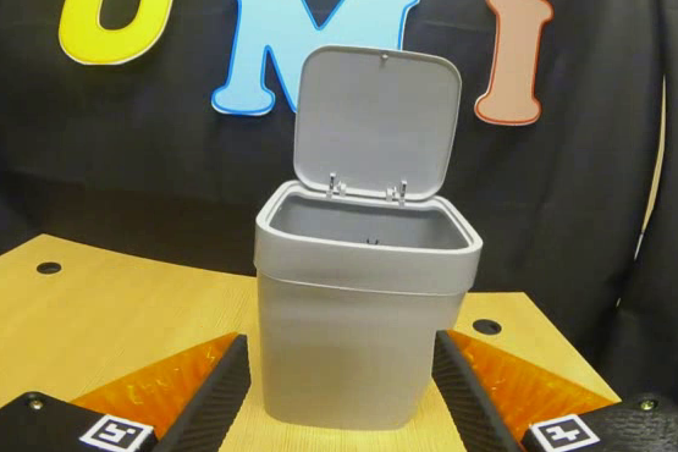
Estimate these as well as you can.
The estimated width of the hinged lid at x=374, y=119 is 18.6 centimeters.
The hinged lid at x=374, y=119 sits 43.6 centimeters from the camera.
